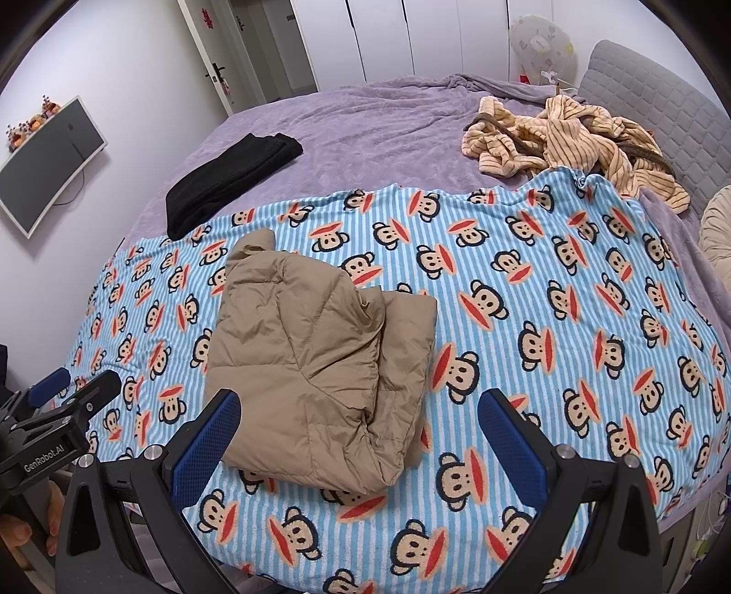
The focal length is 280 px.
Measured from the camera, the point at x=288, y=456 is 24.8cm away.
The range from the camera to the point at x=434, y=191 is 58.8cm.
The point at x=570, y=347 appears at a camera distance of 35.6cm.
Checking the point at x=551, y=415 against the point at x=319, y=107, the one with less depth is the point at x=551, y=415.
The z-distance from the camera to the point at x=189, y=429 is 8.3cm.
